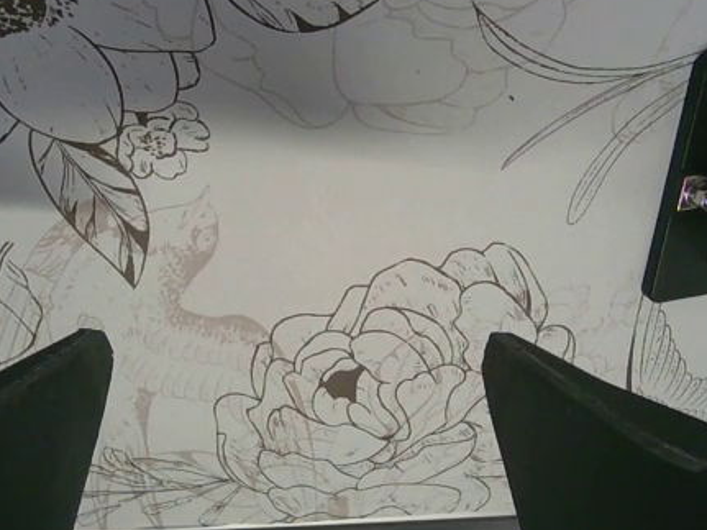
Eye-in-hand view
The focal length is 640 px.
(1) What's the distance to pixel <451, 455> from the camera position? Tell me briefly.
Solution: Pixel <451, 455> appears at a camera distance of 0.257m.
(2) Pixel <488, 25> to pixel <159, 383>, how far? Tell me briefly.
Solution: Going straight from pixel <488, 25> to pixel <159, 383> covers 0.147m.
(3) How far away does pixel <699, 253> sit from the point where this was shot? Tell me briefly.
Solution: From where the picture was taken, pixel <699, 253> is about 0.227m away.
